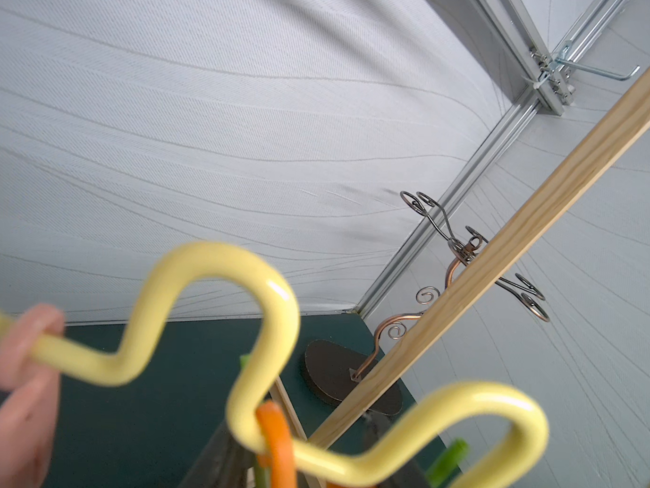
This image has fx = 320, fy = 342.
The image puts point (401, 445) at a depth of 7cm.
Seen from the camera, point (586, 148) lies at a depth of 26cm.
The camera is separated from point (383, 235) by 68cm.
Of point (223, 486) and point (576, 448), the lower depth value goes to point (223, 486).
The camera sees point (639, 319) at a depth of 49cm.
